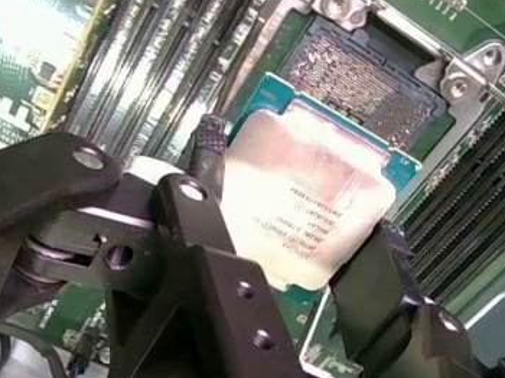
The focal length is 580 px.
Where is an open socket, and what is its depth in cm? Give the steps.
Position in the image: (371, 81)
Edge pixels: (268, 10), (476, 120)
Span in pixels = sqrt((476 - 268)^2 + (120 - 10)^2) = 235 px
Physical span ≈ 7.6 cm
Depth = focal length * physical span / span in pixels = 580 * 7.6 / 235 = 18.8 cm
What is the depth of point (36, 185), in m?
0.091
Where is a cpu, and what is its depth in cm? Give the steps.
Position in the image: (309, 198)
Edge pixels: (226, 150), (365, 235)
Span in pixels = sqrt((365 - 226)^2 + (235 - 150)^2) = 163 px
Physical span ≈ 4.2 cm
Depth = focal length * physical span / span in pixels = 580 * 4.2 / 163 = 14.9 cm
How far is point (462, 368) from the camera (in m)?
0.101
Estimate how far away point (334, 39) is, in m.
0.172
